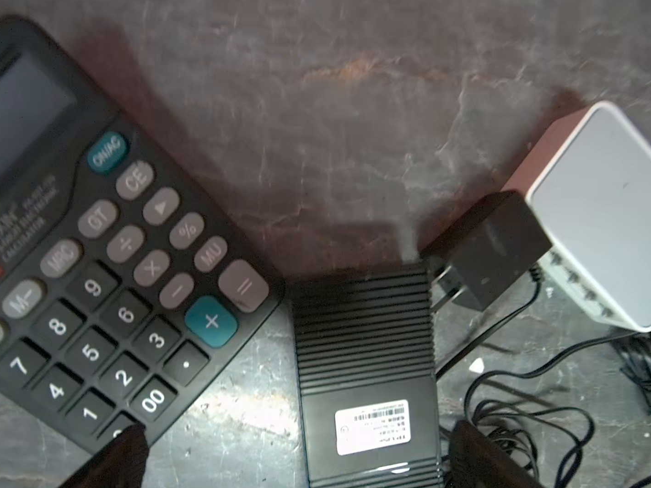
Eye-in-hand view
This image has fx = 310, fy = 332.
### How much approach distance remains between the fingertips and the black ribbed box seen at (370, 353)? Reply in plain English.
The remaining forward travel before the fingers are even with the black ribbed box is 50 mm.

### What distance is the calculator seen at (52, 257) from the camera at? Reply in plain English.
The calculator appears at a camera distance of 126 mm.

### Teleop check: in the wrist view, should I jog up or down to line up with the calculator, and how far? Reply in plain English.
For the arm to point straight at the calculator, its up/down shift in the gripper's own frame is 33 mm up.

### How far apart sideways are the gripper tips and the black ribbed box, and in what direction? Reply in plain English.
With respect to the gripper tips, the lateral displacement of the black ribbed box is 35 mm right.

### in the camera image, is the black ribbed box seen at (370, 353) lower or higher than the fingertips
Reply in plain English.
The black ribbed box seen at (370, 353) is higher in the camera image.

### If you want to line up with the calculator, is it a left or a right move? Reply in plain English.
For alignment with the calculator, the direction of travel is left.

